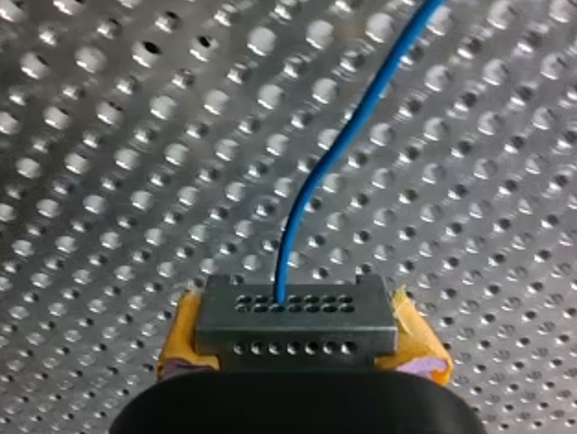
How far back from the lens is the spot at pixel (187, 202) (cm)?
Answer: Estimated at 23.4 cm.
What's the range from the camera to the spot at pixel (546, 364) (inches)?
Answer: Approximately 11.8 in.
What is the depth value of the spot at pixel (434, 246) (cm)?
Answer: Estimated at 25.0 cm.
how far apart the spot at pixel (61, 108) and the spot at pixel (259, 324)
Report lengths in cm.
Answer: Best guess: 13.8 cm.
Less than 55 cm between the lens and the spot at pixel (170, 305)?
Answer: yes
